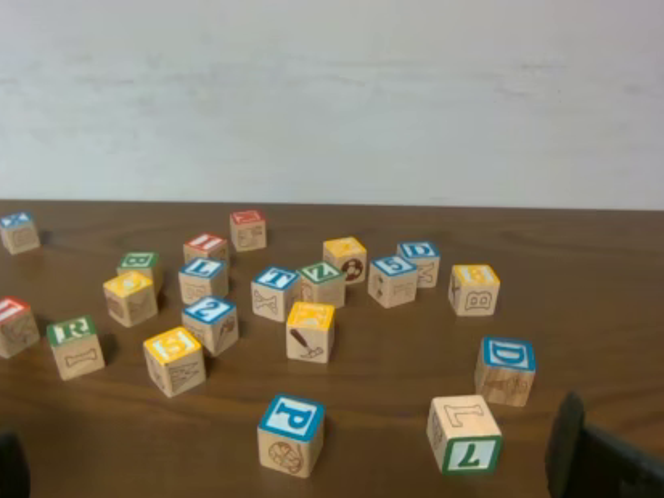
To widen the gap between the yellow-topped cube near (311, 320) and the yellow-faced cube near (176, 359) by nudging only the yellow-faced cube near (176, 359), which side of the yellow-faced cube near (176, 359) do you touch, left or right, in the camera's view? right
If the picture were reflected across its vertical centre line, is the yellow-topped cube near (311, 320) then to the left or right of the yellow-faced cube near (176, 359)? left
